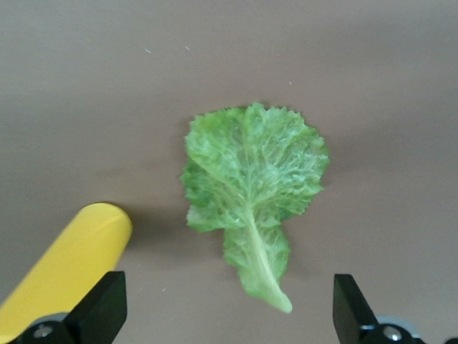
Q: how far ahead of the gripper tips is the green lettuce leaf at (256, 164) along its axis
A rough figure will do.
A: 0.11 m
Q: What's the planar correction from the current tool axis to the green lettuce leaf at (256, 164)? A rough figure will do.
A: Right 0.01 m / up 0.04 m
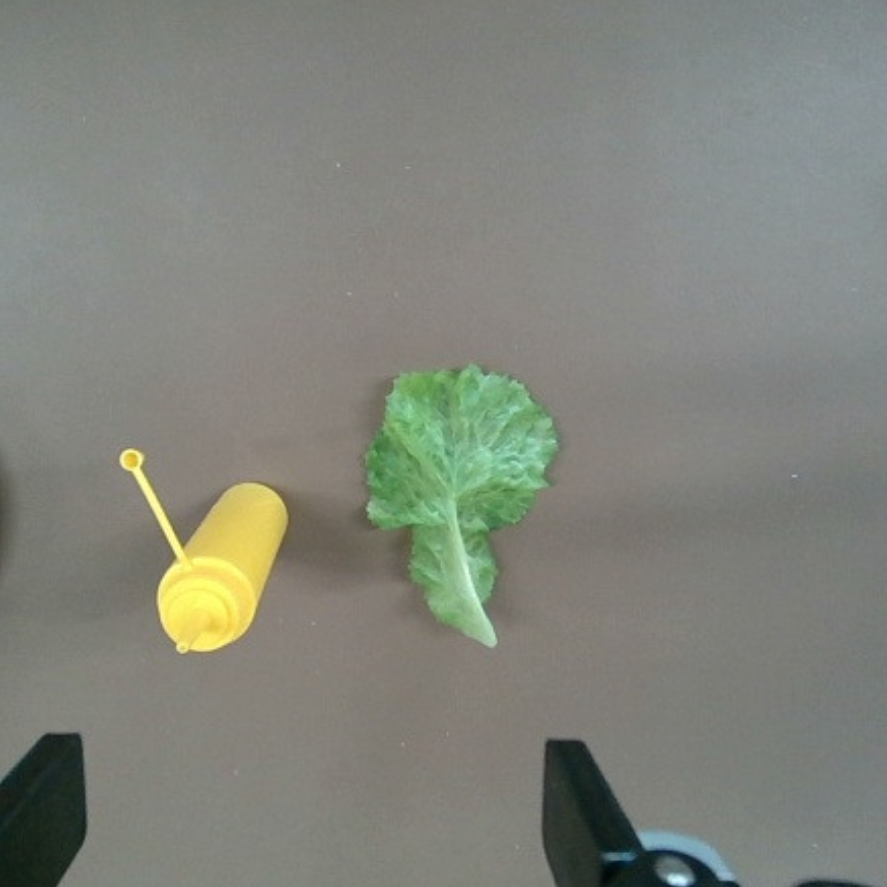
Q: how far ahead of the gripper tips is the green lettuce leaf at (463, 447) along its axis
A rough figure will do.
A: 0.32 m
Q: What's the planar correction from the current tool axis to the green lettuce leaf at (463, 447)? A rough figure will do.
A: Right 0.07 m / up 0.04 m
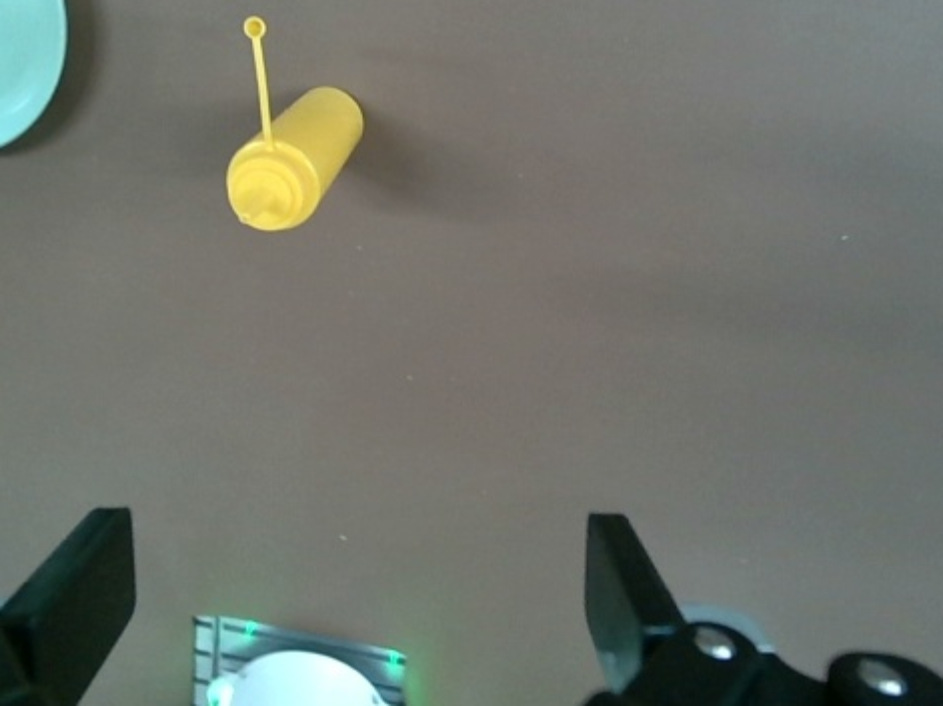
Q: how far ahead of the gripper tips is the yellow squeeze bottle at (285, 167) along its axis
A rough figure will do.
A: 0.22 m
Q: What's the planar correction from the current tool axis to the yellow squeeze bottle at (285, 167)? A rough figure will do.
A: Left 0.05 m / up 0.07 m
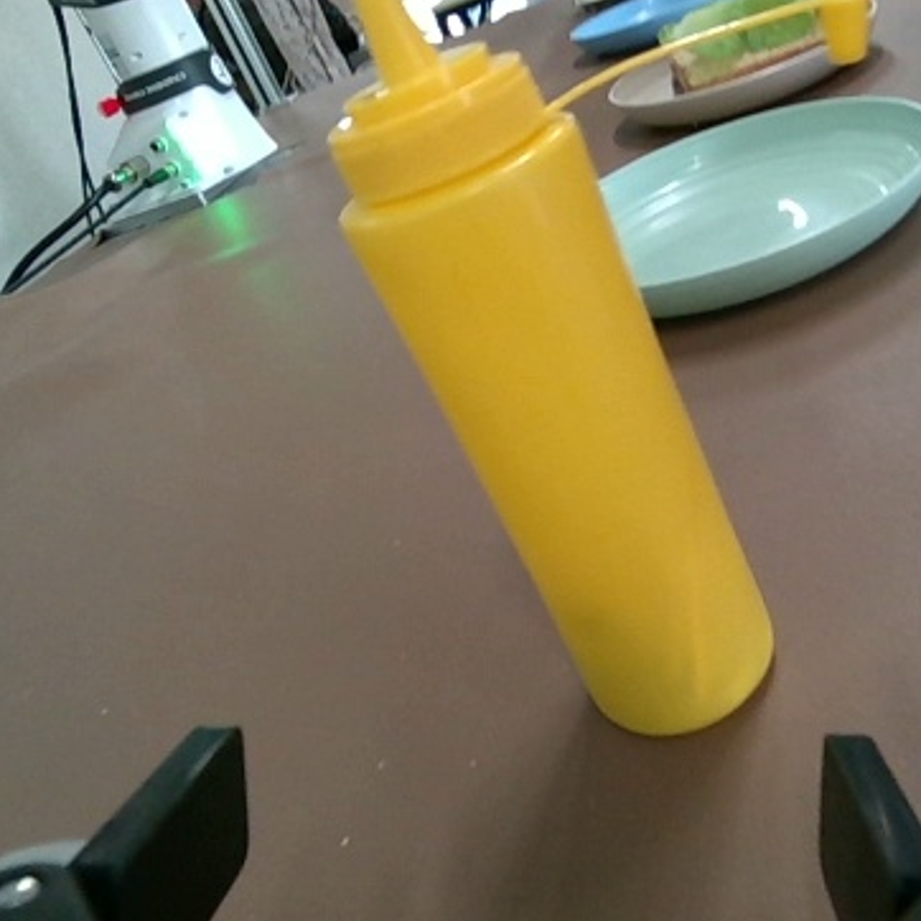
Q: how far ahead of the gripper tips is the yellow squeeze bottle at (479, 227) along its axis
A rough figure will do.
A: 0.01 m
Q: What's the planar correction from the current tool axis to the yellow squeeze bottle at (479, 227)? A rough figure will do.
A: Left 0.01 m / up 0.09 m
